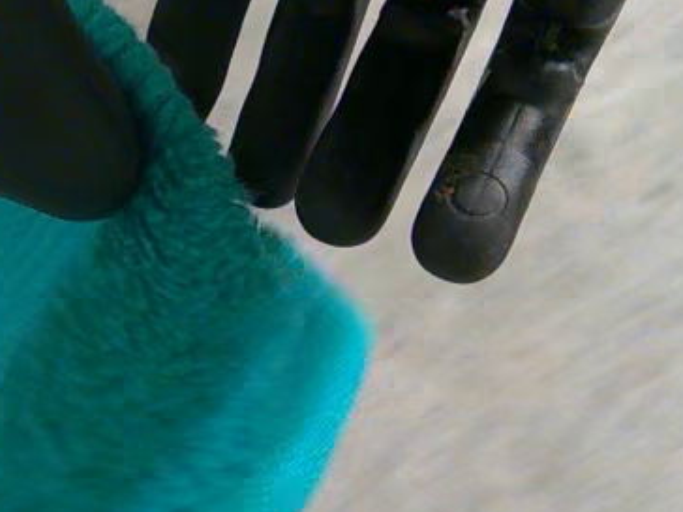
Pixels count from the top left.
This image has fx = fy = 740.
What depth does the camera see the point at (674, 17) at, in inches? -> Approx. 23.5 in
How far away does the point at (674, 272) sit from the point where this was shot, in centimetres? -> Approx. 57.0 cm
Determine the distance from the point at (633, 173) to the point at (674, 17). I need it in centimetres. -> Approx. 12.6 cm
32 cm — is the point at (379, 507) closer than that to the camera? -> Nope
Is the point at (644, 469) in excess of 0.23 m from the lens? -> Yep
